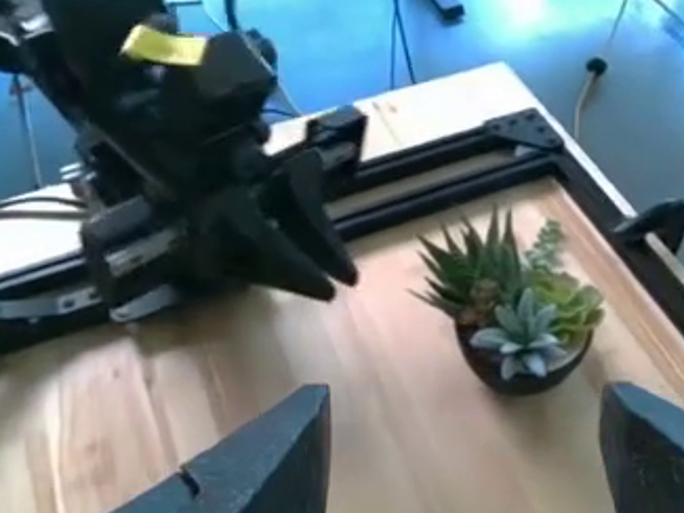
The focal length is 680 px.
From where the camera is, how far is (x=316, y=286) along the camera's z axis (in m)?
0.356

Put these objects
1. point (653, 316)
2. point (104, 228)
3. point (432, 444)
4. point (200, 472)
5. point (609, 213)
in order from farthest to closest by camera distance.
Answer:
1. point (609, 213)
2. point (653, 316)
3. point (432, 444)
4. point (104, 228)
5. point (200, 472)

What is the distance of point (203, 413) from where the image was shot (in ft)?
1.746

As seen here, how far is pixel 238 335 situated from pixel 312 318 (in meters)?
0.063

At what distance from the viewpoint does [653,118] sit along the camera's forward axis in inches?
80.37

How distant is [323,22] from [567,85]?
0.869 metres

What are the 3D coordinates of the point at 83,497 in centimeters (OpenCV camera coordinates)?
(-18.4, 17.3, 49.7)

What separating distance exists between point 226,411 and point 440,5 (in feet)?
7.271

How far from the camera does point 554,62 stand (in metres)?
2.256

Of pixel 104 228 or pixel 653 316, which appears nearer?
pixel 104 228

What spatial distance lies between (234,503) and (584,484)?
461mm

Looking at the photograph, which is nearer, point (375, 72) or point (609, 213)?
point (609, 213)

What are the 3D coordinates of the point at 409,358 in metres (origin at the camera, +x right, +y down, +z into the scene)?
(0.056, 0.083, 0.547)

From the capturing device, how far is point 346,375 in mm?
542

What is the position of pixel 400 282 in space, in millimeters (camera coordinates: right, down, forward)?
(53, 24, 597)

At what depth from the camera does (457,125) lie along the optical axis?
71.8 centimetres

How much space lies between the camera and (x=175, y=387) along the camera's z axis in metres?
0.550

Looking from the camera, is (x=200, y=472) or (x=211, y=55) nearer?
(x=200, y=472)

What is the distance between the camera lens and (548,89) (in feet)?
7.081

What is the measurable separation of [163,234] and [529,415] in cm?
30.3

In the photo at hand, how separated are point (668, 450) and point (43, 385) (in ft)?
1.851

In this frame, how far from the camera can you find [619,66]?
7.292 ft

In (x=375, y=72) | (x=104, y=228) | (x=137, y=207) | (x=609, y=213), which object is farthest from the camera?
(x=375, y=72)
